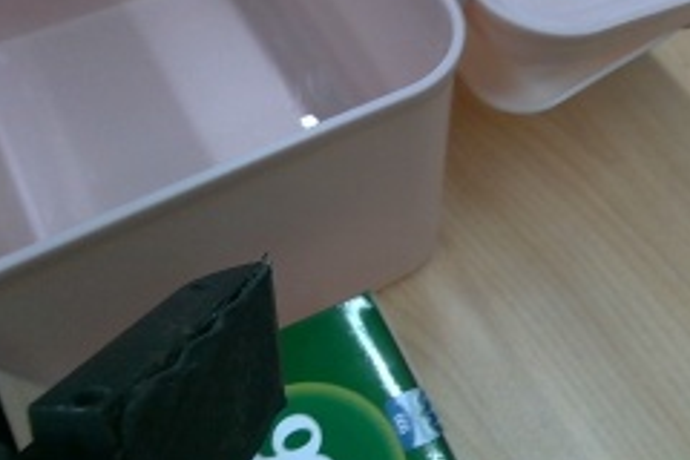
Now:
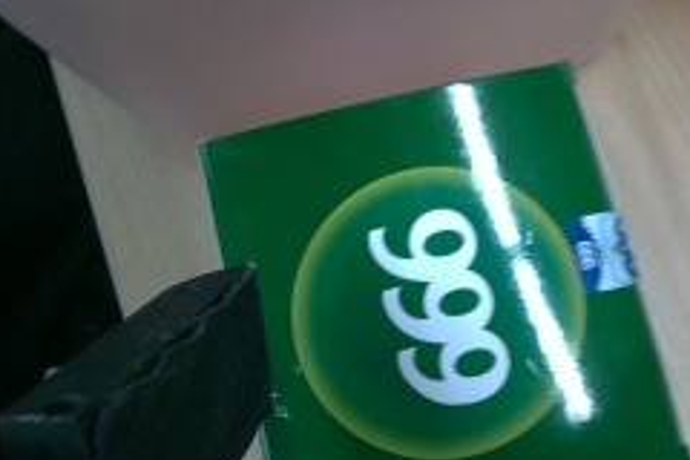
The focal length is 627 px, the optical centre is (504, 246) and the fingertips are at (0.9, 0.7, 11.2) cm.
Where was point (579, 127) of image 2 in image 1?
[386, 336]
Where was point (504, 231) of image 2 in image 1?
[340, 419]
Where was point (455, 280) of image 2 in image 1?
out of view
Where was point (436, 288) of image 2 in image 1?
out of view
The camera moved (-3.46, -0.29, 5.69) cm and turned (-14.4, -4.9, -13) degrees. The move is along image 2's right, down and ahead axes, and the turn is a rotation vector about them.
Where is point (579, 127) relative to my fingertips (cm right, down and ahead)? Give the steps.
Same point in image 1: (386, 336)
Lens distortion: small
Corrected for the turn = (386, 336) rotated by (14.4, 4.9, 13) degrees = (441, 156)
Parallax in x = 441 - 579 = -138 px
Pixels from centre = 441 - 504 = -63 px
Depth = (focal length · move right - pixels from centre · move ahead) / parallax = (627 · (-3.46) - (-63) · 5.69) / (-138) = (-2169.42 - (-358.47)) / (-138) = -1810.95 / (-138) = 13.1 cm
Right of the camera = (x - centre x) · depth / focal length = (579 - 504) · 13.1 / 627 = 1.6 cm
Down from the camera = (y - centre y) · depth / focal length = (127 - 246) · 13.1 / 627 = -2.5 cm
Offset = (right, down, depth) - fingertips = (1.6, -2.5, 13.1) - (0.9, 0.7, 11.2) = (0.7, -3.2, 1.9) cm
Would the fingertips close on that exact spot? no
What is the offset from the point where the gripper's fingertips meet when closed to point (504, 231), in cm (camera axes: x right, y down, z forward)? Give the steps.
Same point in image 1: (340, 419)
Lens distortion: small
Corrected for the turn = (340, 419) rotated by (14.4, 4.9, 13) degrees = (384, 224)
Parallax in x = 384 - 504 = -120 px
Pixels from centre = 384 - 504 = -120 px
Depth = (focal length · move right - pixels from centre · move ahead) / parallax = (627 · (-3.46) - (-120) · 5.69) / (-120) = (-2169.42 - (-682.8)) / (-120) = -1486.62 / (-120) = 12.4 cm
Right of the camera = (x - centre x) · depth / focal length = (504 - 504) · 12.4 / 627 = 0.0 cm
Down from the camera = (y - centre y) · depth / focal length = (231 - 246) · 12.4 / 627 = -0.3 cm
Offset = (right, down, depth) - fingertips = (0.0, -0.3, 12.4) - (0.9, 0.7, 11.2) = (-0.9, -1.0, 1.2) cm
Would the fingertips close on that exact spot? maybe
